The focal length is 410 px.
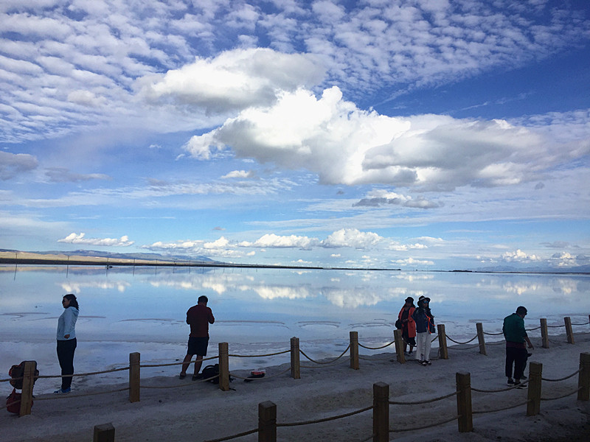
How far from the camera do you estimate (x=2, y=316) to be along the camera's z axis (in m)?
23.7

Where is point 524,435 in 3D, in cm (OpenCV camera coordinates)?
(409, 382, 723)

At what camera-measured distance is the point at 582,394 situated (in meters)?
9.05

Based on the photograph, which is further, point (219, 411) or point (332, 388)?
point (332, 388)

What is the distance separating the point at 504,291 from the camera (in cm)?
5988

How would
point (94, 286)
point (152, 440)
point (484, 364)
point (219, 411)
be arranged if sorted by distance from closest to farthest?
point (152, 440) < point (219, 411) < point (484, 364) < point (94, 286)

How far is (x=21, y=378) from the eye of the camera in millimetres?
7984

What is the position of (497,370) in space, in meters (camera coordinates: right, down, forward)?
(6.23, 4.62, 12.49)

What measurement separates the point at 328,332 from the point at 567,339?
10735 mm

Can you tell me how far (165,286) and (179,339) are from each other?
3820 cm

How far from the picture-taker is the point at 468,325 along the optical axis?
81.1ft

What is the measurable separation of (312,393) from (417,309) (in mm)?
4811

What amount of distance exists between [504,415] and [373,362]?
17.3 feet

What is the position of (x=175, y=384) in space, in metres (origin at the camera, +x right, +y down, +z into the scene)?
(-3.07, 4.21, 10.47)

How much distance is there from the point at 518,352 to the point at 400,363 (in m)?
3.62

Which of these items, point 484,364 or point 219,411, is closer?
point 219,411

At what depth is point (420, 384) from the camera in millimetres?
10742

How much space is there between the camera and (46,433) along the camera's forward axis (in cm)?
721

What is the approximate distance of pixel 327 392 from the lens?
9938 millimetres

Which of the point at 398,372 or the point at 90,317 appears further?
the point at 90,317

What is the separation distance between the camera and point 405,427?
776 cm

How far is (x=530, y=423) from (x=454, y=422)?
4.44 ft

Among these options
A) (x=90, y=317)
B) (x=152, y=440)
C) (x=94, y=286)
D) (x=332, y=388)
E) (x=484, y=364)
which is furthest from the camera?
(x=94, y=286)
